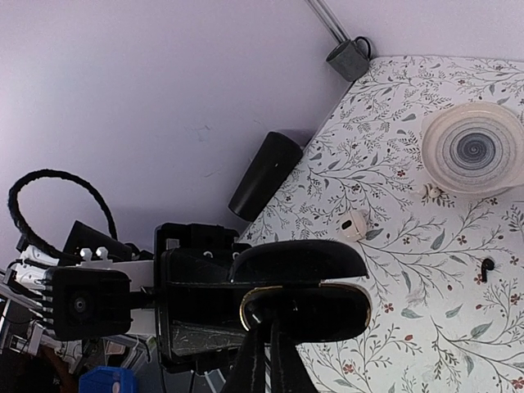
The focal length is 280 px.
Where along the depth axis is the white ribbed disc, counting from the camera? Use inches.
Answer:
approximately 13.7 inches
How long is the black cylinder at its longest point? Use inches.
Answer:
approximately 8.4 inches
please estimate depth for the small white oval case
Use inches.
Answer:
approximately 17.0 inches
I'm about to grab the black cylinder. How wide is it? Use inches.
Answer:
approximately 3.3 inches
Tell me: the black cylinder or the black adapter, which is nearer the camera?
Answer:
the black adapter
